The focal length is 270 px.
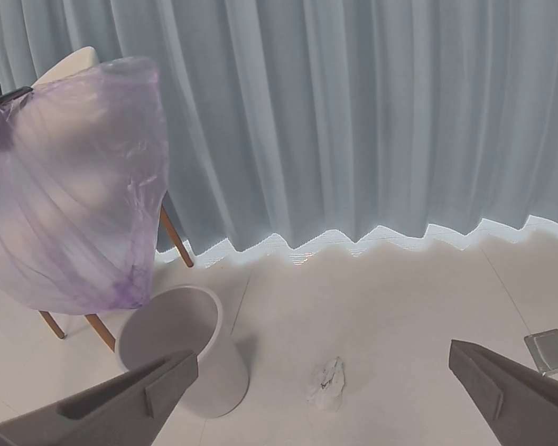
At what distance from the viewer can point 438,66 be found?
0.577m

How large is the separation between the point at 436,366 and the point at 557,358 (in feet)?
1.054

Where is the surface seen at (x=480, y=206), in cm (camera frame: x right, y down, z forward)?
(68.8, -5.9, 78.4)

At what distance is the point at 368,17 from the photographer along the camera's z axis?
1.800ft

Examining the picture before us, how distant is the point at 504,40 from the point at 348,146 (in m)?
0.539

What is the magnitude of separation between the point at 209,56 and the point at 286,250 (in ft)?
2.267

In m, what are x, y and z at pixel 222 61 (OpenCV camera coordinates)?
(-0.172, -0.452, 0.707)

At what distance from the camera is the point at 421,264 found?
801 mm

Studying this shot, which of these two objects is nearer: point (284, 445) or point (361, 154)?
point (284, 445)

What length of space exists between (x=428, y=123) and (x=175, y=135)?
0.769 meters

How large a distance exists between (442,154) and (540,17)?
1.667 ft

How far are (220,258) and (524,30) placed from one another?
1.251 metres

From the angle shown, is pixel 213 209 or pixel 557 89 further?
pixel 213 209

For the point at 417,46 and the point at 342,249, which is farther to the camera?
the point at 342,249

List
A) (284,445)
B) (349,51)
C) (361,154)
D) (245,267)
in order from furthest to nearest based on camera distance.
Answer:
(245,267) → (361,154) → (349,51) → (284,445)

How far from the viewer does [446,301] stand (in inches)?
25.85

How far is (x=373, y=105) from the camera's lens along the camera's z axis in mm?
683

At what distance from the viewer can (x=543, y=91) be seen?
0.521 meters

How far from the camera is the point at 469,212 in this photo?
785 mm

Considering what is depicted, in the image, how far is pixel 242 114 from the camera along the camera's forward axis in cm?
80.8

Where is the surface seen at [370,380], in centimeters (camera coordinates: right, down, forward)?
(19.7, 35.7, 54.1)

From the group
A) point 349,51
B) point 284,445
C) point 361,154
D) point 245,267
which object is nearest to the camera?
point 284,445

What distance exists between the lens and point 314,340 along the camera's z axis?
66.9 cm
